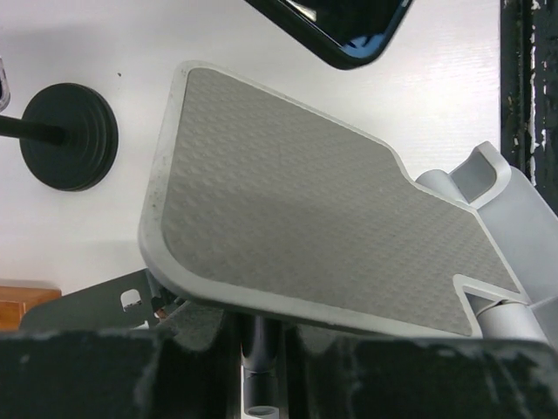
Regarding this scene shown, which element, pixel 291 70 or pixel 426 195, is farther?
pixel 291 70

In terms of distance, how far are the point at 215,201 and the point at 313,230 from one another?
2.0cm

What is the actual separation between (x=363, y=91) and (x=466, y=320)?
0.28 meters

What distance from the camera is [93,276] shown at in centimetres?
39.6

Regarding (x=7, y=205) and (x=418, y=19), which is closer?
(x=418, y=19)

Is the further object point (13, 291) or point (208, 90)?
point (13, 291)

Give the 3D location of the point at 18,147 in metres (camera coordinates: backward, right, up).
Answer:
(-0.405, -0.289, 0.069)

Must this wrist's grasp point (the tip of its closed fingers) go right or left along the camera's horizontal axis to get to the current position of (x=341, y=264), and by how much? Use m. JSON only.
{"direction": "right", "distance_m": 0.019}

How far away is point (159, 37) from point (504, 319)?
1.239 ft

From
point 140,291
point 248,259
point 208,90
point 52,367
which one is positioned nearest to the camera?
point 52,367

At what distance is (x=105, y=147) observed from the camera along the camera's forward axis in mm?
371

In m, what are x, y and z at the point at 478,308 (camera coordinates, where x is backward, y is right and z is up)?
(-0.089, 0.047, -0.023)

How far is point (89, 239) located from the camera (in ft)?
1.29

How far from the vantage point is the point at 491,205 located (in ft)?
0.38

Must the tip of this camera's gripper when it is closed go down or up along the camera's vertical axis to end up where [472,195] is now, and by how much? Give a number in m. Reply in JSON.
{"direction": "up", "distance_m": 0.023}

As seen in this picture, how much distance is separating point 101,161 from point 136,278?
0.14 m

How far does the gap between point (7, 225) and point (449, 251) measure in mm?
477

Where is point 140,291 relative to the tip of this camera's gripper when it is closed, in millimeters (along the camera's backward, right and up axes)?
(-152, -105, -47)

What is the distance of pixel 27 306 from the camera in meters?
0.36

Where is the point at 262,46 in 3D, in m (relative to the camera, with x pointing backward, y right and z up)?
(-0.345, -0.015, 0.149)

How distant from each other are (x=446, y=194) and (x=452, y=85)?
24.3cm

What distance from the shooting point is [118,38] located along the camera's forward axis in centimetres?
37.4

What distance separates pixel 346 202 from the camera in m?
0.08

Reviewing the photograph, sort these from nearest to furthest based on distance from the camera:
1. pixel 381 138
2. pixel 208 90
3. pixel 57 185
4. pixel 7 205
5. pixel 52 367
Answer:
pixel 52 367 < pixel 208 90 < pixel 381 138 < pixel 57 185 < pixel 7 205

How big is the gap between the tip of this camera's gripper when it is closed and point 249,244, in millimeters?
87

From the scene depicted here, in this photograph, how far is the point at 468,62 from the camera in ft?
1.03

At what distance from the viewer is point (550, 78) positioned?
0.989 ft
